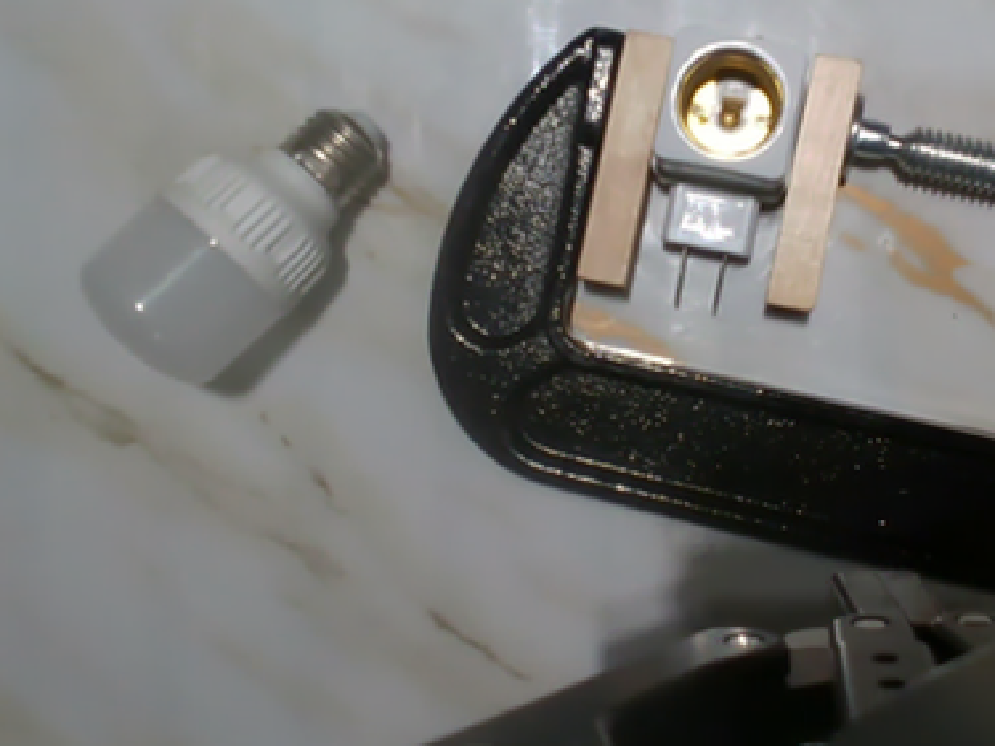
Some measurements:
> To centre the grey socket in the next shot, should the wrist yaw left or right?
right
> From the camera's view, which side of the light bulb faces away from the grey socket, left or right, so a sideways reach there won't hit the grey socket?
left
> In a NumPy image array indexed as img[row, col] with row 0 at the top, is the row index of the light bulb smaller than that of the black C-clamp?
yes
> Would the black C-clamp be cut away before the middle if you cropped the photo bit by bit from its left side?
no
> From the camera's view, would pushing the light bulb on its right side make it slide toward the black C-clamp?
no
